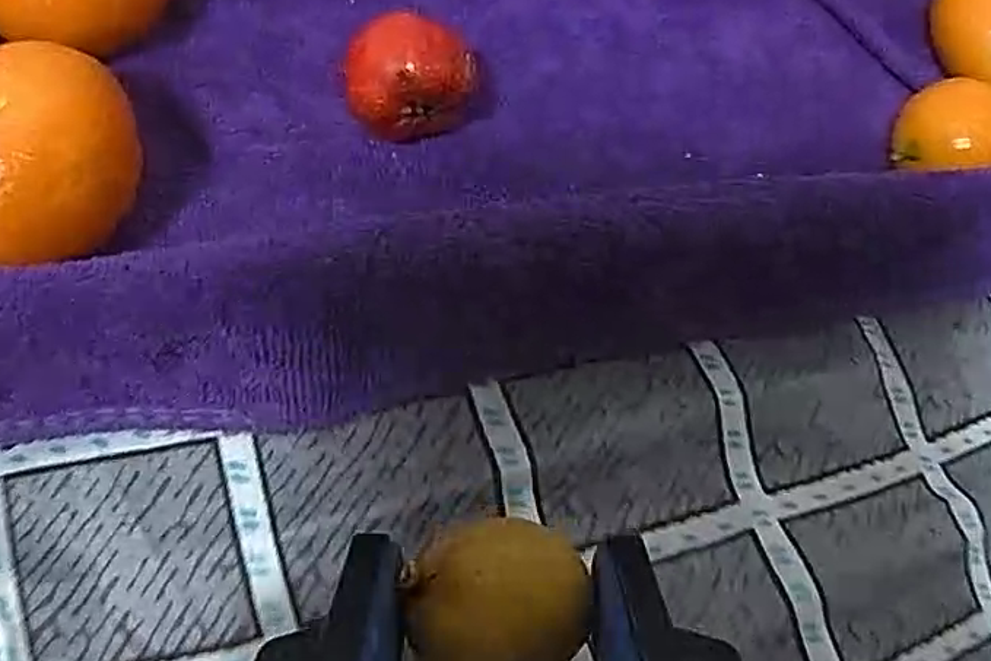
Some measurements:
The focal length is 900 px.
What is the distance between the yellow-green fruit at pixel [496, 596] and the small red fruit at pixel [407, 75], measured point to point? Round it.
roughly 4 inches
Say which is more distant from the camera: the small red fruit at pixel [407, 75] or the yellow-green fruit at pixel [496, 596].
the small red fruit
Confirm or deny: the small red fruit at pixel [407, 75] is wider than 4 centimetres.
no
